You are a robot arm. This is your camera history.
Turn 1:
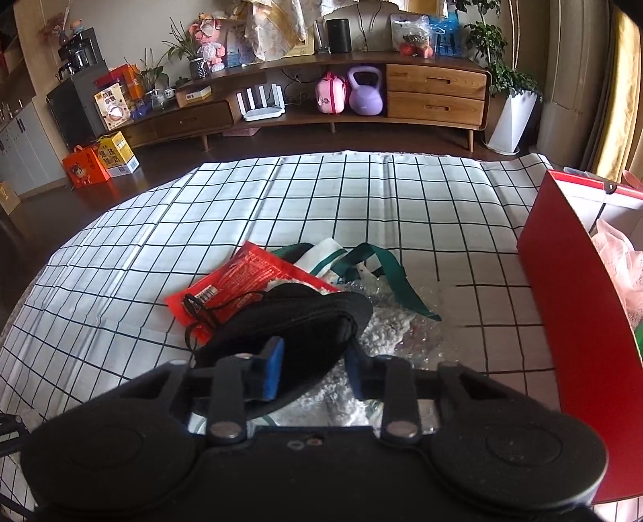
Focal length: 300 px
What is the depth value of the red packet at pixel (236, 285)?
Depth: 0.285 metres.
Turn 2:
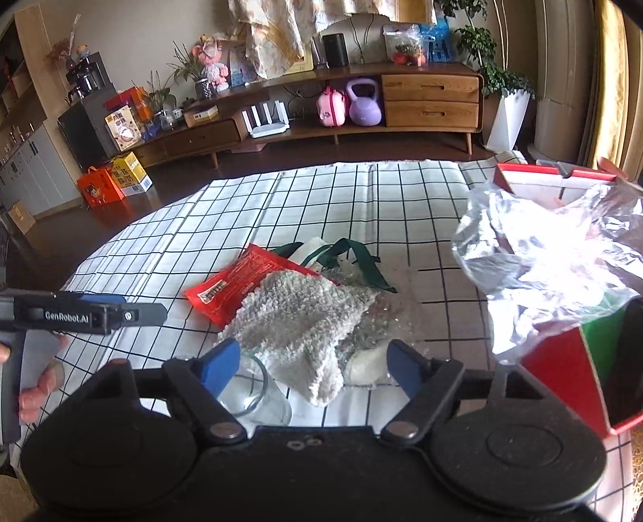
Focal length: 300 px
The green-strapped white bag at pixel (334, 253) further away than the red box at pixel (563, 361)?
Yes
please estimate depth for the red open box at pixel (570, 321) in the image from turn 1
It's about 0.177 metres away.
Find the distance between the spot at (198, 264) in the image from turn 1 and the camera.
The depth is 0.340 metres.
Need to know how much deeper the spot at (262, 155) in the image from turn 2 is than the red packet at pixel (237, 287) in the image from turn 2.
That's about 1.453 metres.
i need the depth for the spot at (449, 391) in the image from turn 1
Depth: 0.071 metres.
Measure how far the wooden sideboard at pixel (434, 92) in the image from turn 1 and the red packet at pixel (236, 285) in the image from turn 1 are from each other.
It comes to 1.406 metres.
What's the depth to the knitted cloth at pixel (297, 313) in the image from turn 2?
Maybe 0.271 metres.
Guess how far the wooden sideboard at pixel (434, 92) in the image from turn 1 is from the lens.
Maybe 1.170 metres.
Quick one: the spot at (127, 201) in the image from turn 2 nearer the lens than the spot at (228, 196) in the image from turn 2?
No
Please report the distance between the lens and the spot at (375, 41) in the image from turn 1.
Approximately 1.288 metres.
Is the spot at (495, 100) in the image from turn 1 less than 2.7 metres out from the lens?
Yes
